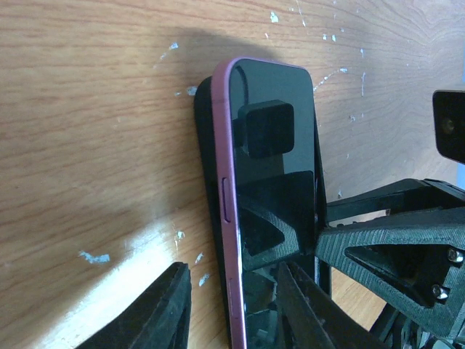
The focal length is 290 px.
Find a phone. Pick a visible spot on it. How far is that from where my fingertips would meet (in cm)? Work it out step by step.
Where the fingertips would meet: pixel (234, 279), depth ≈ 9.5 cm
Phone: pixel (254, 108), depth ≈ 11.4 cm
Ahead = object depth - fingertip depth = 11.4 - 9.5 = 1.9 cm
Right of the fingertips ≈ 0.8 cm
Down from the fingertips ≈ -6.2 cm
Straight-line distance = √(ahead² + right² + down²) = √(1.9² + 0.8² + (-6.2)²) = 6.5 cm
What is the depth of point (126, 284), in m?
0.105
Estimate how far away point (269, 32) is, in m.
0.146
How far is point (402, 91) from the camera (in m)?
0.295
